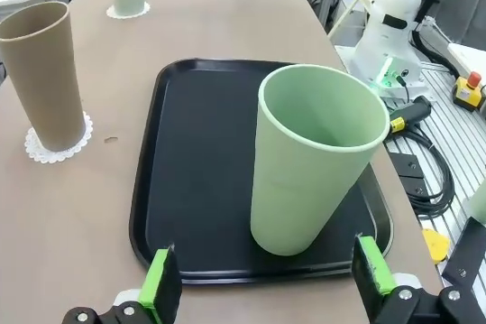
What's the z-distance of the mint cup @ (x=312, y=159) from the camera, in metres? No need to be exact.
It's roughly 0.19 m from the lens.

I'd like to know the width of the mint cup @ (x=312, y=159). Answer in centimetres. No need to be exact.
Probably around 8 cm.

